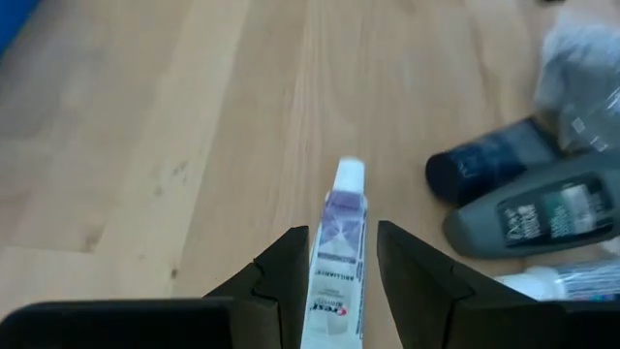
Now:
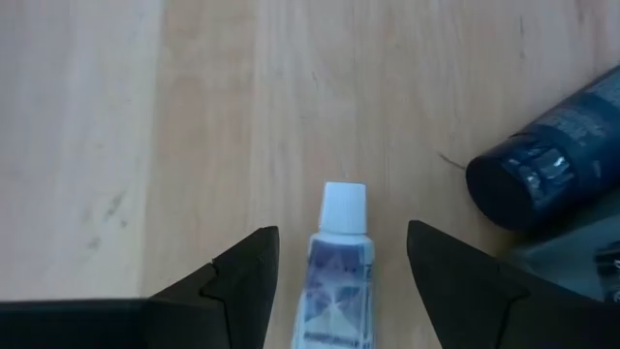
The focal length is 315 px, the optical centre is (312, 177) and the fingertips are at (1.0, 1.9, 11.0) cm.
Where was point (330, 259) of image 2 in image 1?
[341, 202]
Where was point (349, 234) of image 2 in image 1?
[353, 190]
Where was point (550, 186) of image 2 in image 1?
[472, 171]
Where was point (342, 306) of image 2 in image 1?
[346, 235]
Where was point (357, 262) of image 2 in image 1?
[359, 205]
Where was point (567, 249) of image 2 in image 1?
[481, 205]
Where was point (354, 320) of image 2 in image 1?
[353, 244]
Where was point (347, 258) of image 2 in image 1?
[352, 201]
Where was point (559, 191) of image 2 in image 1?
[477, 174]
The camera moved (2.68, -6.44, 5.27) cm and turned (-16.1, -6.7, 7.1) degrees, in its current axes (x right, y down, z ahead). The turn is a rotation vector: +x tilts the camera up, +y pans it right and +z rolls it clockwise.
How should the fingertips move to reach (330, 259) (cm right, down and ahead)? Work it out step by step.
In image 1: (341, 202)
Lens distortion: small
Without the rotation = (341, 202) rotated by (16.1, 6.7, -7.1) degrees = (377, 106)
Parallax in y = 106 − 259 = -153 px
Pixels from centre = 106 − 177 = -71 px
Depth = (focal length × move down − pixels from centre × move ahead) / parallax = (315 × (-6.44) − (-71) × 5.27) / (-153) = (-2028.6 − (-374.17)) / (-153) = -1654.43 / (-153) = 10.8 cm
Right of the camera = (x − centre x) × depth / focal length = (330 − 312) × 10.8 / 315 = 0.6 cm
Down from the camera = (y − centre y) × depth / focal length = (259 − 177) × 10.8 / 315 = 2.8 cm
Offset = (right, down, depth) − fingertips = (0.6, 2.8, 10.8) − (1.0, 1.9, 11.0) = (-0.4, 0.9, -0.2) cm
Would closing now pinch that exact spot? yes
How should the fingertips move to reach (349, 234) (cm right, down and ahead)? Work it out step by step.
In image 1: (353, 190)
Lens distortion: small
Without the rotation = (353, 190) rotated by (16.1, 6.7, -7.1) degrees = (389, 91)
Parallax in y = 91 − 234 = -143 px
Pixels from centre = 91 − 177 = -86 px
Depth = (focal length × move down − pixels from centre × move ahead) / parallax = (315 × (-6.44) − (-86) × 5.27) / (-143) = (-2028.6 − (-453.22)) / (-143) = -1575.38 / (-143) = 11.0 cm
Right of the camera = (x − centre x) × depth / focal length = (349 − 312) × 11.0 / 315 = 1.3 cm
Down from the camera = (y − centre y) × depth / focal length = (234 − 177) × 11.0 / 315 = 2.0 cm
Offset = (right, down, depth) − fingertips = (1.3, 2.0, 11.0) − (1.0, 1.9, 11.0) = (0.3, 0.1, 0.0) cm
Would closing now pinch that exact spot? yes
